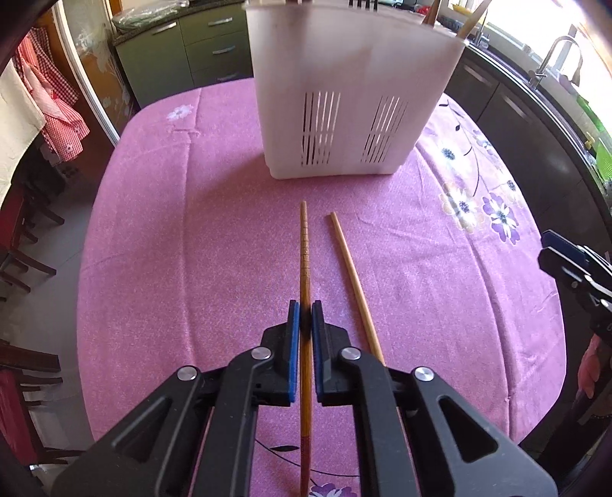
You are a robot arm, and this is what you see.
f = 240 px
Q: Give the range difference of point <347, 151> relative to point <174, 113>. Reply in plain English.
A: Close to -0.077 meters.
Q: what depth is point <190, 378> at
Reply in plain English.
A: I'd say 0.064 meters.
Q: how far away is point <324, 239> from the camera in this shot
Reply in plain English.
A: 0.192 meters or so.
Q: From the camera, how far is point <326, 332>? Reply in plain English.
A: Roughly 0.094 meters from the viewpoint.
